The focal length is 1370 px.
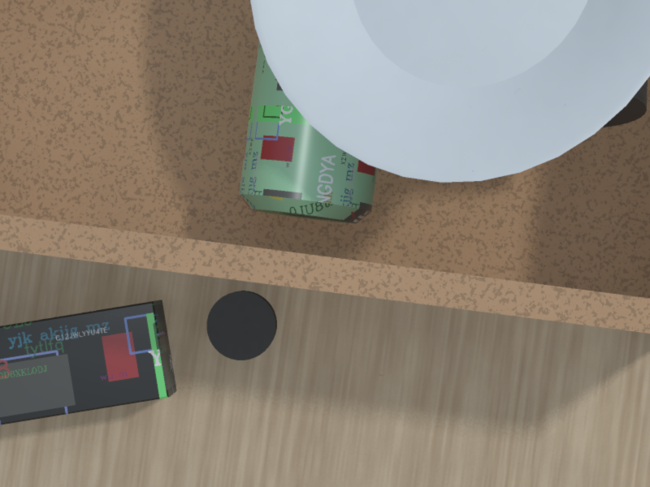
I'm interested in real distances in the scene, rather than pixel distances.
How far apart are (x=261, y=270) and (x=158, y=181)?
13.6 centimetres

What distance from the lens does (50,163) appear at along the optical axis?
0.661m

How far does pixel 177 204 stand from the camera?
660mm

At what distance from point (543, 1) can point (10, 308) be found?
0.965 feet

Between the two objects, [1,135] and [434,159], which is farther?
[1,135]

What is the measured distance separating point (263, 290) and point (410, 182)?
0.289 ft

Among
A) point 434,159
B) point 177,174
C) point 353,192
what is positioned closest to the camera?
point 434,159

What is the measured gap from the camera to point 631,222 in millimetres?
660

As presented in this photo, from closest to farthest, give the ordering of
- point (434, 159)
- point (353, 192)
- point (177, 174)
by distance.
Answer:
point (434, 159), point (353, 192), point (177, 174)

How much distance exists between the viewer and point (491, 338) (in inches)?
26.08

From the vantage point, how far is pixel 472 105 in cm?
56.0

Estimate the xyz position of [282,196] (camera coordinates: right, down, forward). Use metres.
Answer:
(-0.019, -0.020, 0.601)

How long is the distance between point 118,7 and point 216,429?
0.210 meters

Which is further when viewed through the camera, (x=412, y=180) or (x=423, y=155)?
(x=412, y=180)

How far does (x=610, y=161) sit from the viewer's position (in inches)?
26.02

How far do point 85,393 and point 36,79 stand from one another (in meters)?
0.155

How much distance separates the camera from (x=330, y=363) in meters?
0.662

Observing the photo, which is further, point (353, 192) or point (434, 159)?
point (353, 192)

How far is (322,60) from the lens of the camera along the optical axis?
0.580 metres

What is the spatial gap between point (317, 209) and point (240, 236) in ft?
0.227

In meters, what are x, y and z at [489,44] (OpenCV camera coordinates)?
(0.067, -0.082, 0.562)

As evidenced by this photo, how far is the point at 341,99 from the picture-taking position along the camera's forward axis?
574 mm

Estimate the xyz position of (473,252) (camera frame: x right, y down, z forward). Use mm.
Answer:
(71, 4, 660)
